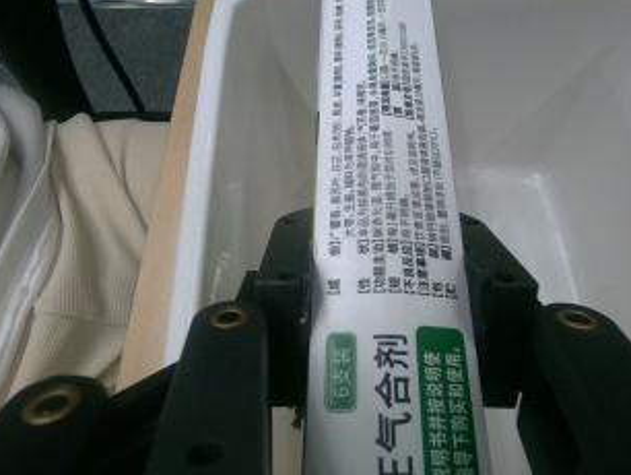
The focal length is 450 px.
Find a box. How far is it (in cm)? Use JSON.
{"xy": [384, 186], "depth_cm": 9.0}
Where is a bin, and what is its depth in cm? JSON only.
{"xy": [619, 166], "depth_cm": 21.0}
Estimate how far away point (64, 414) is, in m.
0.054
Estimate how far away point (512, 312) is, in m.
0.075
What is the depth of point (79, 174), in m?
0.321
